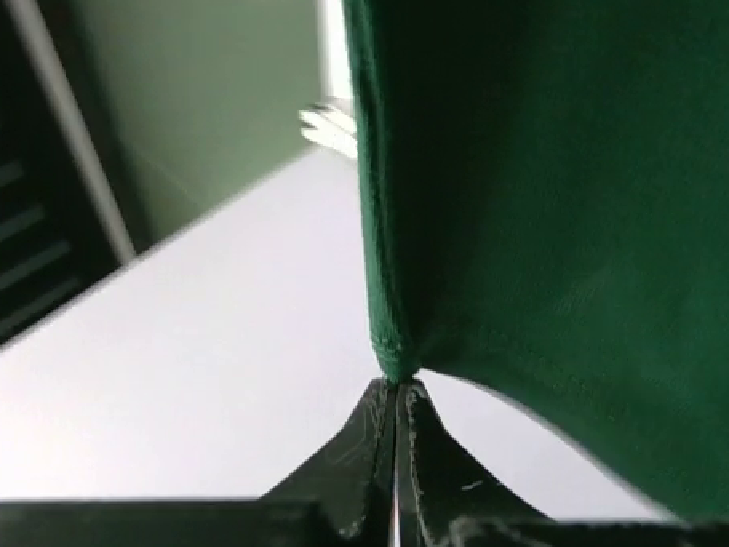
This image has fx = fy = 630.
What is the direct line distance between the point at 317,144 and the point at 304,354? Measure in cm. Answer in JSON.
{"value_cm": 24.2}
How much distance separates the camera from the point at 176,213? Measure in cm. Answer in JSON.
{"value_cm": 143.4}
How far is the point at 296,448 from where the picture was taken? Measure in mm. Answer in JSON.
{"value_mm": 423}
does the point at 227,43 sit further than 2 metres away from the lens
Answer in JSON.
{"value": false}
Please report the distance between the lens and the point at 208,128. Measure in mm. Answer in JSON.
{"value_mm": 1104}
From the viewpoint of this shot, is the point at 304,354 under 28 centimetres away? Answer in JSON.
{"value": false}
